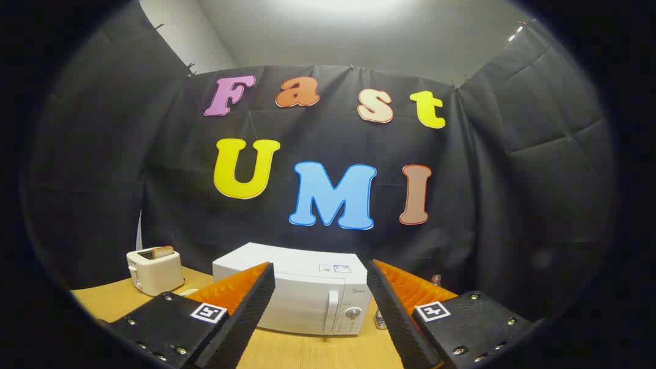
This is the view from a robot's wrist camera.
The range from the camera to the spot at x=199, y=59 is 1474 millimeters.
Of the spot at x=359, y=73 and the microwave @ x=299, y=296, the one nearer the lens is the microwave @ x=299, y=296.
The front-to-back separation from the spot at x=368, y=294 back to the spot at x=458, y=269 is 304 millimeters.
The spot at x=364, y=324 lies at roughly 476 millimeters from the camera.
